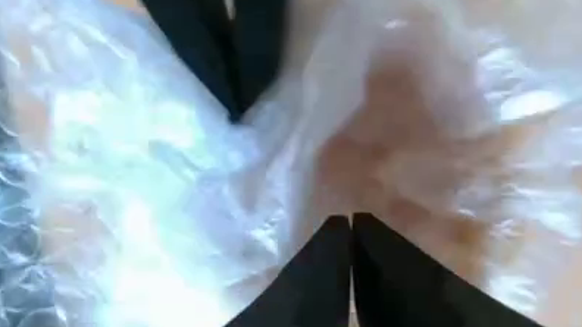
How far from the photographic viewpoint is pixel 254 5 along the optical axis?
3.89 inches

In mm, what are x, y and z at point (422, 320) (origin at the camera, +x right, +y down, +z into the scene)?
(17, 20, 61)

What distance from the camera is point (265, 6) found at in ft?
0.32

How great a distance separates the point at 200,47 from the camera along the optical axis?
0.10 meters

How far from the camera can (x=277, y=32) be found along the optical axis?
0.336 feet

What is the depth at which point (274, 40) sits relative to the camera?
103 mm

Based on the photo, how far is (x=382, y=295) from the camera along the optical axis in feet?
0.25

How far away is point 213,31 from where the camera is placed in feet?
0.34

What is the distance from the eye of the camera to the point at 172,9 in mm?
100

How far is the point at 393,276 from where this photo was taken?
73 mm
